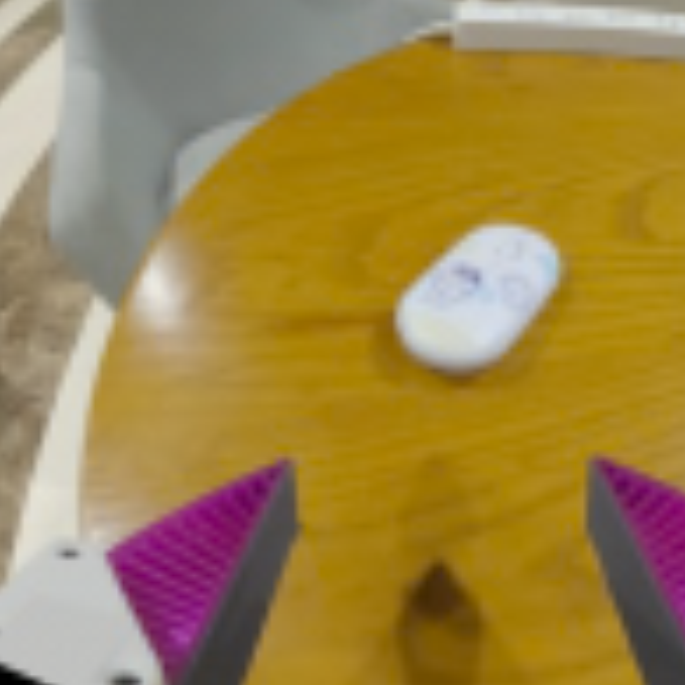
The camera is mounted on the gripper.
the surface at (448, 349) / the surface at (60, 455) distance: 116 cm
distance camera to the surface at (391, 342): 32 cm
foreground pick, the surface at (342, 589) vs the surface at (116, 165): the surface at (342, 589)
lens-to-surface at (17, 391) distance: 132 cm
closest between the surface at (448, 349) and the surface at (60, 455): the surface at (448, 349)
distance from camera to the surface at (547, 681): 20 cm
